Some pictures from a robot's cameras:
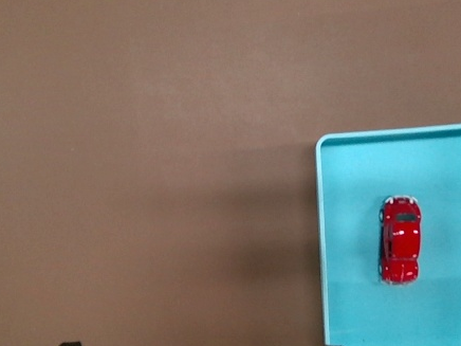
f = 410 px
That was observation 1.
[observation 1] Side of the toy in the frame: right.
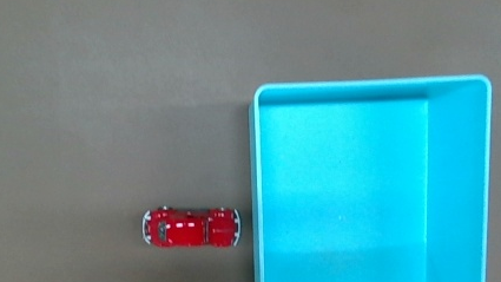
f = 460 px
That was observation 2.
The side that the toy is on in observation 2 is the left.
